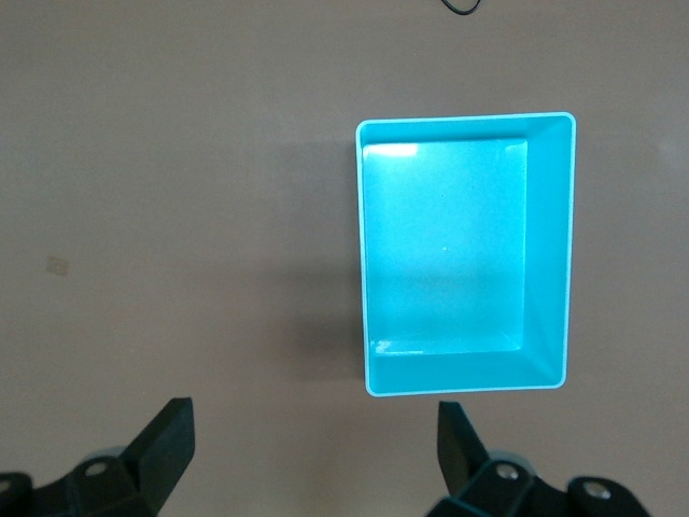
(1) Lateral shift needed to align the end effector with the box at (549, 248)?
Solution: Roughly 26.1 centimeters right.
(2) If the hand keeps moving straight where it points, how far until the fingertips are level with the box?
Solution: Around 34.7 centimeters to go.
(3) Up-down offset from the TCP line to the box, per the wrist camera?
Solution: Nudge it 3.4 centimeters up.
